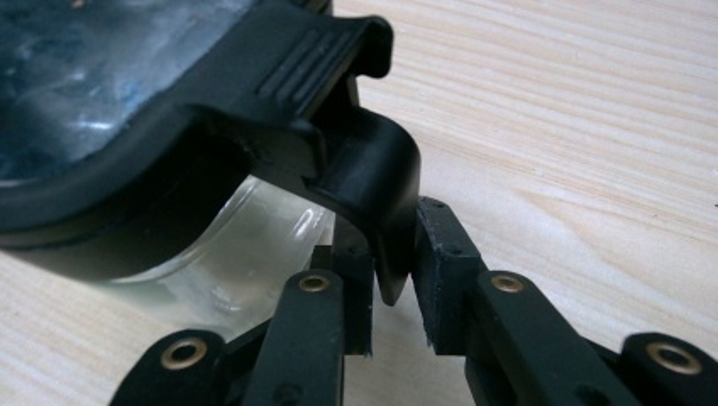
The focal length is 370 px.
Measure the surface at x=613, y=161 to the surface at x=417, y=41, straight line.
107 mm

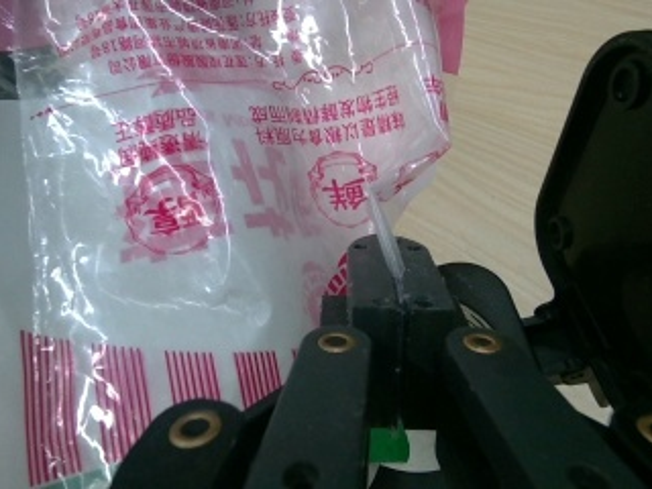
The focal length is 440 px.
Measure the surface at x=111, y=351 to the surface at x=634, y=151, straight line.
127 mm

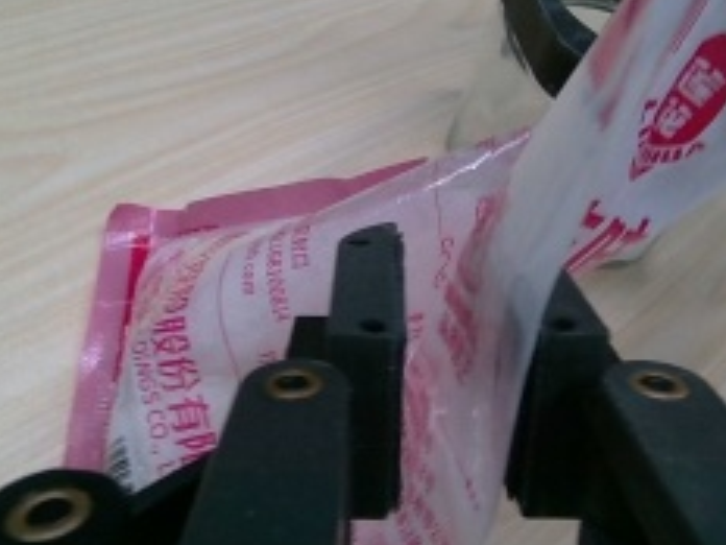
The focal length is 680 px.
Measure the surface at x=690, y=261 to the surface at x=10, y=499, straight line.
258 mm

